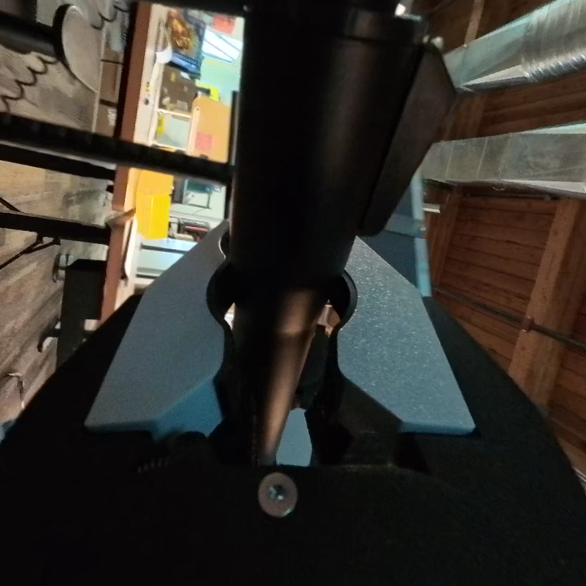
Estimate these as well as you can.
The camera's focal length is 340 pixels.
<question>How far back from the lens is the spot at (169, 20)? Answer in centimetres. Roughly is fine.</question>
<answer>The estimated depth of the spot at (169, 20) from the camera is 118 centimetres.</answer>
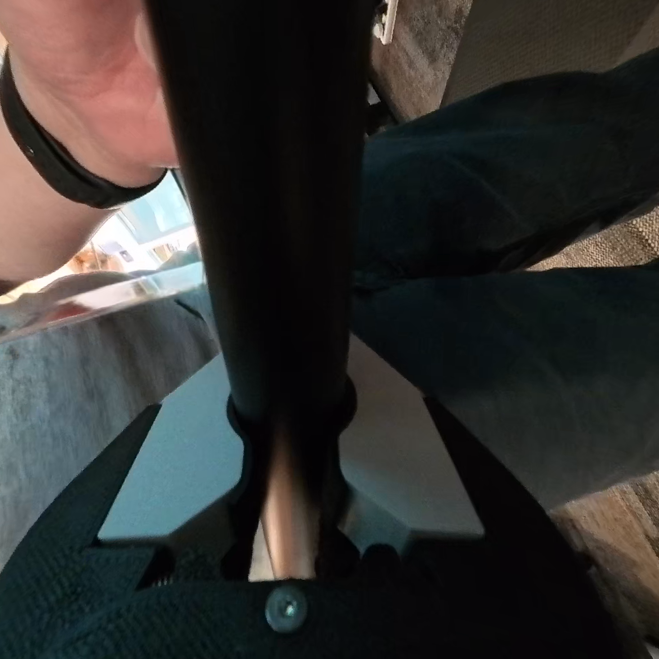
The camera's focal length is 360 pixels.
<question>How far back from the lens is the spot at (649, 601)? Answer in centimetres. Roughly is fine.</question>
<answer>The estimated depth of the spot at (649, 601) from the camera is 118 centimetres.</answer>
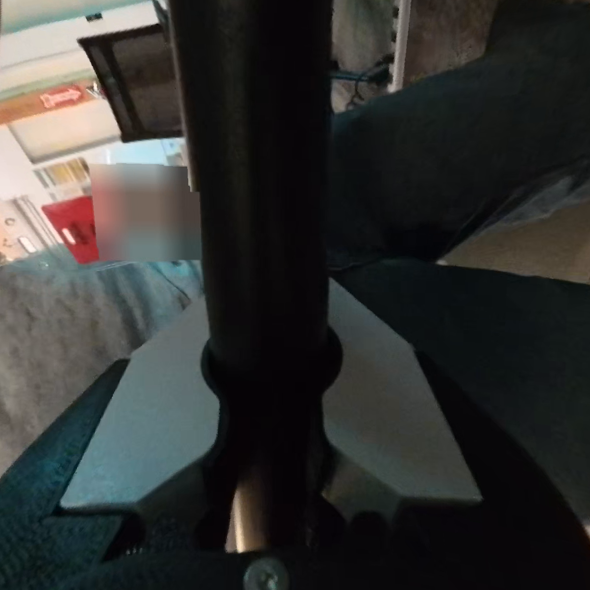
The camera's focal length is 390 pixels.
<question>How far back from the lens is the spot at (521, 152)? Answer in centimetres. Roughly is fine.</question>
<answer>The estimated depth of the spot at (521, 152) from the camera is 41 centimetres.</answer>
